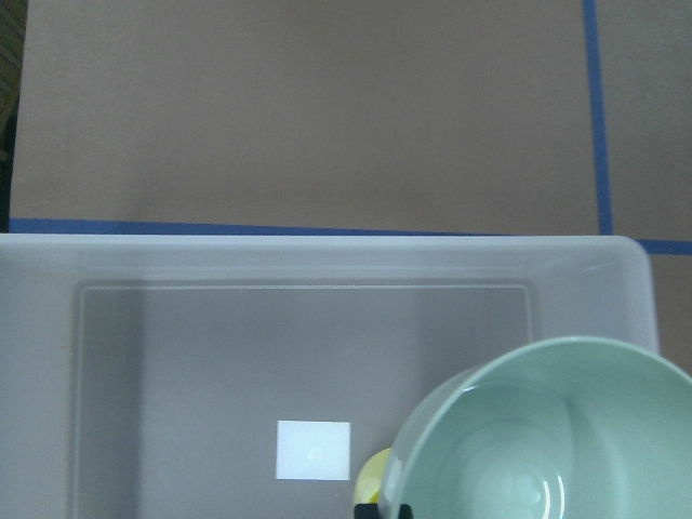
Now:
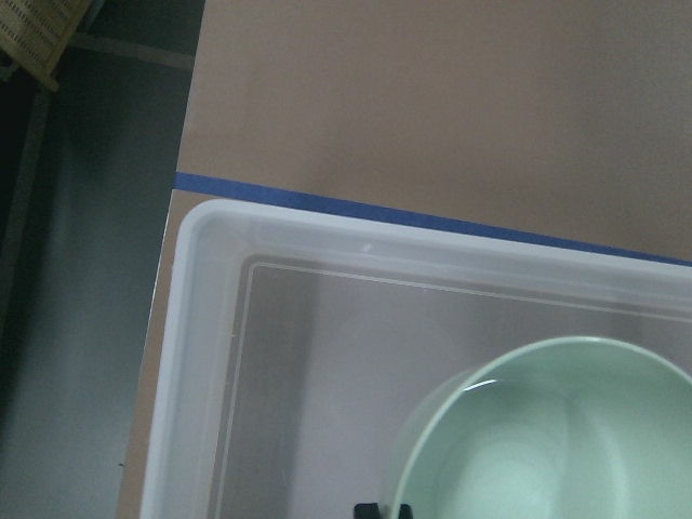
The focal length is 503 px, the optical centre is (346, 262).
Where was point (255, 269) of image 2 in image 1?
[86, 293]
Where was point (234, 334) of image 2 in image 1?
[72, 353]
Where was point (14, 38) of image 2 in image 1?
out of view
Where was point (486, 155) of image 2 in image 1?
[283, 165]
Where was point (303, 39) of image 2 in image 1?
[109, 90]
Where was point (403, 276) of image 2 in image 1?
[220, 280]
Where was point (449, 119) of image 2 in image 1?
[246, 139]
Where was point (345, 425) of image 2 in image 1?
[181, 419]
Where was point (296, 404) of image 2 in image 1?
[135, 407]
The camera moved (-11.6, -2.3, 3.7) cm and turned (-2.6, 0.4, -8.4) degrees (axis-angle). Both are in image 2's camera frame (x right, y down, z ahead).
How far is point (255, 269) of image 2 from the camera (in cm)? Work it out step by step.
Match in image 1: (86, 293)
Lens distortion: small
With the camera's turn undone = (86, 293) rotated by (2.6, -0.4, 8.4) degrees = (81, 232)
Parallax in x = 81 − 255 = -174 px
Pixels from centre = 81 − 346 = -265 px
Depth = (focal length × move right − pixels from centre × move ahead) / parallax = (503 × (-11.6) − (-265) × 3.7) / (-174) = (-5834.8 − (-980.5)) / (-174) = -4854.3 / (-174) = 27.9 cm
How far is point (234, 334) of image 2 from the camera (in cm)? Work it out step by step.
Match in image 1: (72, 353)
Lens distortion: small
With the camera's turn undone = (72, 353) rotated by (2.6, -0.4, 8.4) degrees = (60, 289)
Parallax in x = 60 − 234 = -174 px
Pixels from centre = 60 − 346 = -286 px
Depth = (focal length × move right − pixels from centre × move ahead) / parallax = (503 × (-11.6) − (-286) × 3.7) / (-174) = (-5834.8 − (-1058.2)) / (-174) = -4776.6 / (-174) = 27.5 cm
